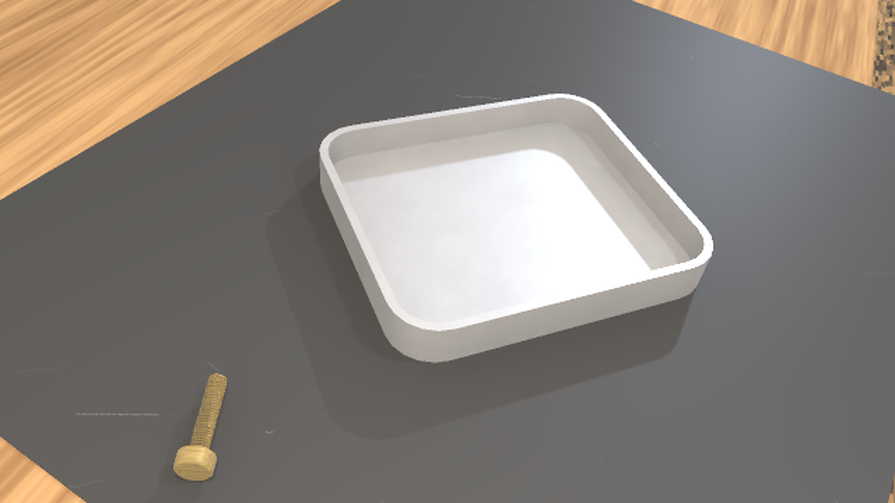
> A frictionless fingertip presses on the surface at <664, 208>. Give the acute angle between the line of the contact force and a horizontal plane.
0 deg
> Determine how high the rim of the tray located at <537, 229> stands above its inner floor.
1.8 cm
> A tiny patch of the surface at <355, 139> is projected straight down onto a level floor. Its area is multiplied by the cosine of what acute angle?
90 deg
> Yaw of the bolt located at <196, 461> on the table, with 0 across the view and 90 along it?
89 deg
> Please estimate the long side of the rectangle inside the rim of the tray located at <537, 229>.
16.6 cm
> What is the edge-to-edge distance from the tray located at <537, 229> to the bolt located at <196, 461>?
7.4 cm
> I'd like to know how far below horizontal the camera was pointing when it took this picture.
45 deg
